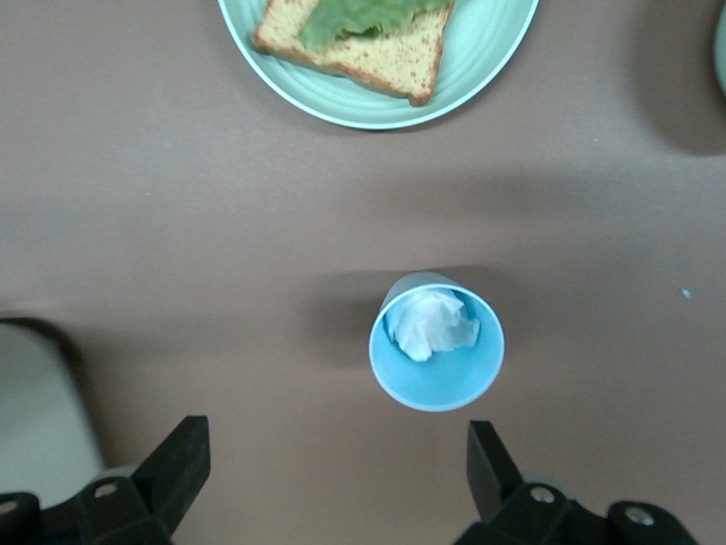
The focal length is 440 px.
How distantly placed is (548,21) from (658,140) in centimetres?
11.1

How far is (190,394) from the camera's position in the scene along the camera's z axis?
35.1cm

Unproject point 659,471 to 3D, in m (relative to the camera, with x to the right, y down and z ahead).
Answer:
(0.240, 0.159, 0.357)

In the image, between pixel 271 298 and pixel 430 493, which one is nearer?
pixel 271 298

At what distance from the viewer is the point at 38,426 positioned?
299 millimetres

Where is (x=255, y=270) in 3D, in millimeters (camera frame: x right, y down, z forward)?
(-82, -5, 327)

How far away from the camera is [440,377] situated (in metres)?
0.290

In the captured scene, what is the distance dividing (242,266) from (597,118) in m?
0.270

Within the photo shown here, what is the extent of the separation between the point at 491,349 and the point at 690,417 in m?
0.207

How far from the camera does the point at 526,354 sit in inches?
13.29

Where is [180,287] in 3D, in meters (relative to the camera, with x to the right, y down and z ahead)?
(-0.140, 0.008, 0.331)

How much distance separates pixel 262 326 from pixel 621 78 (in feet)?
1.003

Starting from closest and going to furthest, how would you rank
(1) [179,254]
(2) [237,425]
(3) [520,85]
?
(3) [520,85]
(1) [179,254]
(2) [237,425]

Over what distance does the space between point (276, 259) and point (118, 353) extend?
0.491 feet

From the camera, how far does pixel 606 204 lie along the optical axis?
31.0cm

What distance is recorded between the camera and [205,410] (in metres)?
0.354

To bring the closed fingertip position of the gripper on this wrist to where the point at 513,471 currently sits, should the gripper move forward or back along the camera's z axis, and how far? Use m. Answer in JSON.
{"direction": "back", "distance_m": 0.047}

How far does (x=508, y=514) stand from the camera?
0.099 metres

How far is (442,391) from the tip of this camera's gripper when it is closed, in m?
0.128

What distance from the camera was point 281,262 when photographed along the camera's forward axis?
325mm

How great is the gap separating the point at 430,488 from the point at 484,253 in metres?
0.202

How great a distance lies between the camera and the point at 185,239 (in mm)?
323

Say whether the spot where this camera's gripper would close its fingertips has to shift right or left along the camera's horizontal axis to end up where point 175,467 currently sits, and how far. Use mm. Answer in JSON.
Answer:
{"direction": "left", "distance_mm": 45}

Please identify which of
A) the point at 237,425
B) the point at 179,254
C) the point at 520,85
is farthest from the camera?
the point at 237,425

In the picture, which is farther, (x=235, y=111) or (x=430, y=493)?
(x=430, y=493)

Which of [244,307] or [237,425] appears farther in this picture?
[237,425]

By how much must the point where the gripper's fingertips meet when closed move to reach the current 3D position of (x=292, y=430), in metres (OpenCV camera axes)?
(-0.050, 0.062, 0.192)
